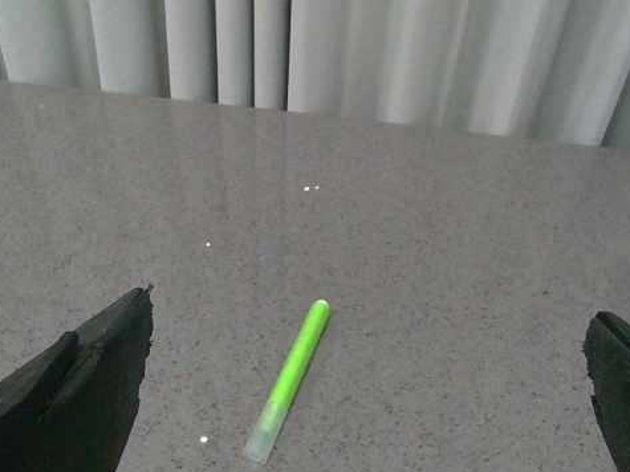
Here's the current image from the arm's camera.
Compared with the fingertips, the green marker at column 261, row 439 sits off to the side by 4.3 cm left.
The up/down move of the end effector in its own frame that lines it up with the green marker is 21.7 cm down.
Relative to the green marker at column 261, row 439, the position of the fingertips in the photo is higher.
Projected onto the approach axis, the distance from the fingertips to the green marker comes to 12.7 cm.
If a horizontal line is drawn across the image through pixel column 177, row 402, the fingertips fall above it.
